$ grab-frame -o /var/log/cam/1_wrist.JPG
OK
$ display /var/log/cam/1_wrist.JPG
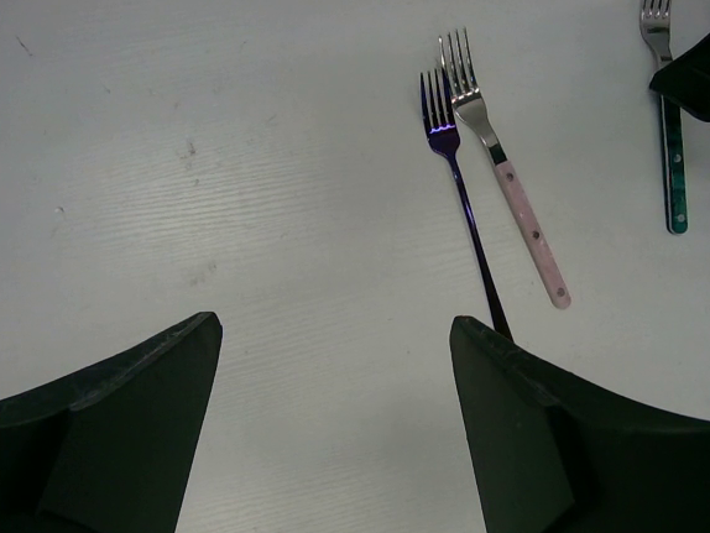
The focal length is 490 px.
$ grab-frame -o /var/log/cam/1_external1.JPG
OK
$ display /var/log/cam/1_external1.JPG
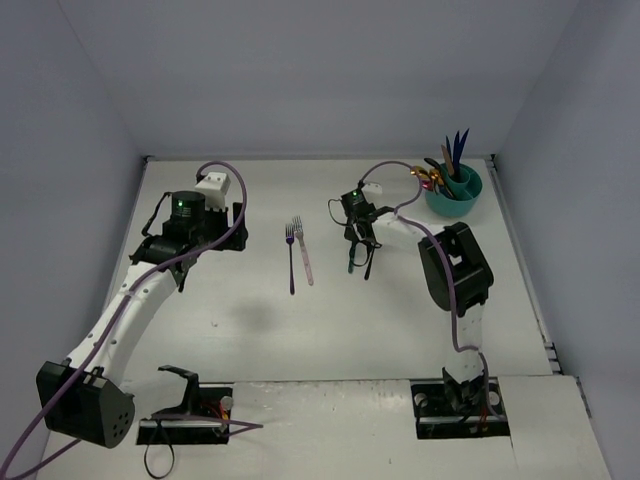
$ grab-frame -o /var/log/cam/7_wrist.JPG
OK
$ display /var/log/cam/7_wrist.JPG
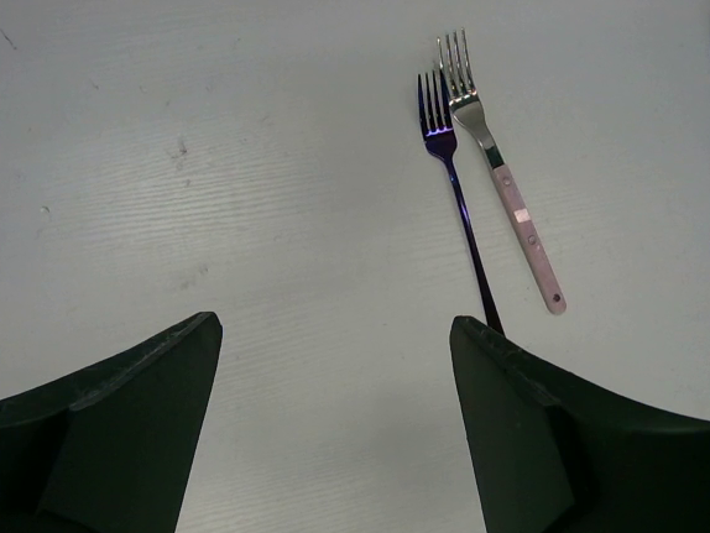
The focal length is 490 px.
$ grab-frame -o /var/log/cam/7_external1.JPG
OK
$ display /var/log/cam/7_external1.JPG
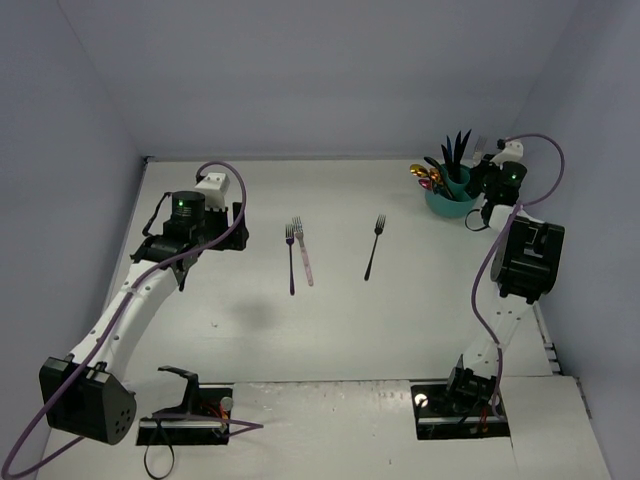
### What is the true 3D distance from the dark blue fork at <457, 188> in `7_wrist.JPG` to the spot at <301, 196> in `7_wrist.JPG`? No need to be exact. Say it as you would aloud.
eleven centimetres

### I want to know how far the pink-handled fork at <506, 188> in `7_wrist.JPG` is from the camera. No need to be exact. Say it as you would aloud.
thirty-five centimetres

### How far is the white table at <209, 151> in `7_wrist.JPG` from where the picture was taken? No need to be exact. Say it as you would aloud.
thirty-three centimetres

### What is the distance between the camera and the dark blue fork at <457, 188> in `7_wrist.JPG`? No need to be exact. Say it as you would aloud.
thirty-five centimetres

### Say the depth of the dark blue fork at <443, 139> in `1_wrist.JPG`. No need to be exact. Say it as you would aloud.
thirty-five centimetres

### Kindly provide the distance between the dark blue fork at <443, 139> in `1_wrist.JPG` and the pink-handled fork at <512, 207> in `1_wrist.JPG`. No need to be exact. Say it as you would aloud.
seven centimetres

